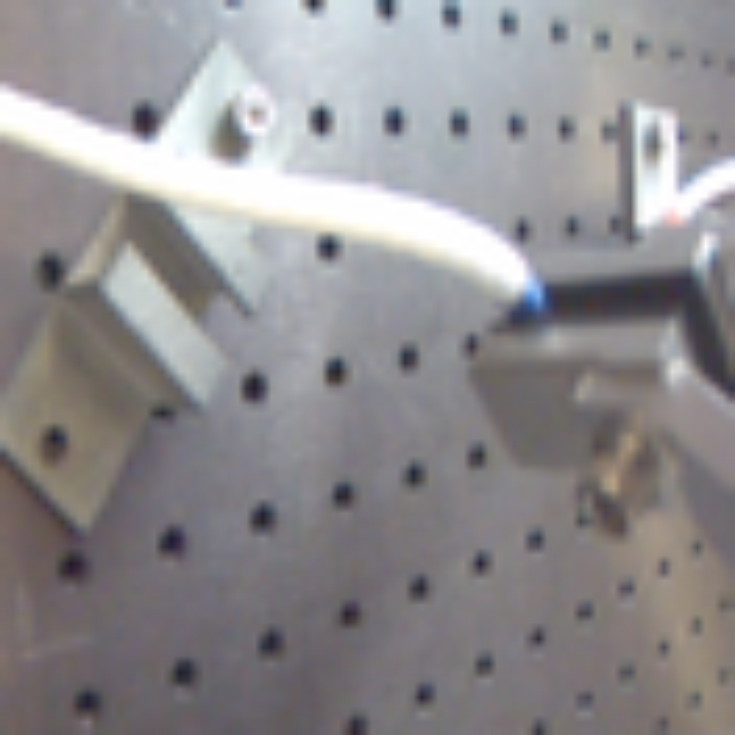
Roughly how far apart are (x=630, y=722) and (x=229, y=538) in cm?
18.3

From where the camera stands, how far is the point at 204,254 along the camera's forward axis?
0.564ft

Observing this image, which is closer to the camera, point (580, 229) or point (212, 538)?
point (212, 538)

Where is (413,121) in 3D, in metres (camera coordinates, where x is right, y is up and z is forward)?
(0.013, 0.051, 0.241)

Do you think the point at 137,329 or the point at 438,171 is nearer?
the point at 137,329

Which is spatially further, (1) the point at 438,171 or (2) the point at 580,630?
(2) the point at 580,630

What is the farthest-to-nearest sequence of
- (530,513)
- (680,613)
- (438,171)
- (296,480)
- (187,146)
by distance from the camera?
1. (680,613)
2. (530,513)
3. (438,171)
4. (296,480)
5. (187,146)

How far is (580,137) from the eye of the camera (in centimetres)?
28.7

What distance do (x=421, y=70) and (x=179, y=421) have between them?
0.103 meters

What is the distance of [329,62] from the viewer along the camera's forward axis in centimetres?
22.3

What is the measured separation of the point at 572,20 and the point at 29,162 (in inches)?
7.39

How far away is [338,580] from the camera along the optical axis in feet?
0.743

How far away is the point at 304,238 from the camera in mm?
219

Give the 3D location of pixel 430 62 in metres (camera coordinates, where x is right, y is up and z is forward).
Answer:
(0.018, 0.065, 0.245)

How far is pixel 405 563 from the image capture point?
0.241 m

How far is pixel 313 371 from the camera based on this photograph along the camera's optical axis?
22.1 centimetres

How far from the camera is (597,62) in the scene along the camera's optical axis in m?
0.294

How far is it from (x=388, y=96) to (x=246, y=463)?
8.5 cm

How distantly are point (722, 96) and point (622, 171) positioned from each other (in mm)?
84

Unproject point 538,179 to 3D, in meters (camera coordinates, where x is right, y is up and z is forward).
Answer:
(0.055, 0.045, 0.274)

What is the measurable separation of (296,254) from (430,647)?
0.307 ft

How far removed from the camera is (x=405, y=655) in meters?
0.241

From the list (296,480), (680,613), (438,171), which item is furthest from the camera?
(680,613)
